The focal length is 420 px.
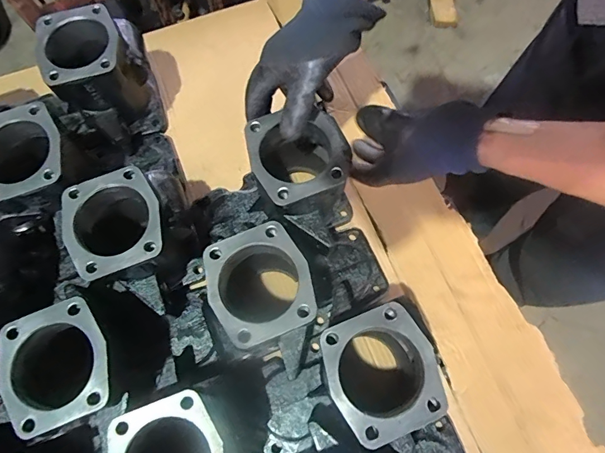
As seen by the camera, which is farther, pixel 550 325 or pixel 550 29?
pixel 550 325

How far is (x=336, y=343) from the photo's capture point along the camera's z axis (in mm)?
364

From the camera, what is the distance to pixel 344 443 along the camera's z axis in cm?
44.1

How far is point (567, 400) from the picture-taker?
46.8 centimetres

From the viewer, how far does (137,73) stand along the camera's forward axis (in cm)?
51.1

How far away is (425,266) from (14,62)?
156.0cm

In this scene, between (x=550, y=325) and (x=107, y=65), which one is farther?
(x=550, y=325)

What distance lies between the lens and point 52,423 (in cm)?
35.0

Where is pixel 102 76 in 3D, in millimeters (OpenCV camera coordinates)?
(-219, -164, 459)

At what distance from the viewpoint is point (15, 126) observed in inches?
17.45

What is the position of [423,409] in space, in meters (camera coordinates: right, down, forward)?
(0.099, 0.150, 0.344)

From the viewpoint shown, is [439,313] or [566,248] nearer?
[439,313]

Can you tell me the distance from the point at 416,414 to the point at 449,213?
0.902ft

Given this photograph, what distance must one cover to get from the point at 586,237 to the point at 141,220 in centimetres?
62.6

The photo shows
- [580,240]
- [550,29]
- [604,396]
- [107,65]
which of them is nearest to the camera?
[107,65]

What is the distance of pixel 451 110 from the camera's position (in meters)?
0.374

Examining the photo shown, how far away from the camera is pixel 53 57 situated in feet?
1.555

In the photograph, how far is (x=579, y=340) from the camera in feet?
3.493

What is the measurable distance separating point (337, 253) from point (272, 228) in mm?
130

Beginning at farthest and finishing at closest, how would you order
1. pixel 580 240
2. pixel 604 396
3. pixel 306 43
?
pixel 604 396 → pixel 580 240 → pixel 306 43

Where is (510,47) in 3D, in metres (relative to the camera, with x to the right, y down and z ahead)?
(0.676, -0.583, 1.365)

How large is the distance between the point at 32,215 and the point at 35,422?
21.7 cm

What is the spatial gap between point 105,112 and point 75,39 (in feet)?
0.284
